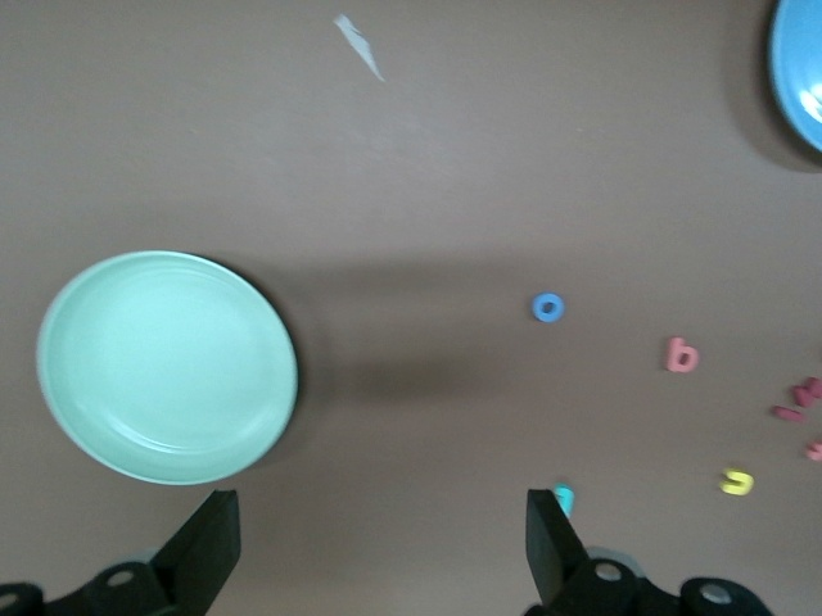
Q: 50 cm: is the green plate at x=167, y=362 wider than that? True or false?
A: false
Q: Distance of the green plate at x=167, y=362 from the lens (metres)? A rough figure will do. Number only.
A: 0.42
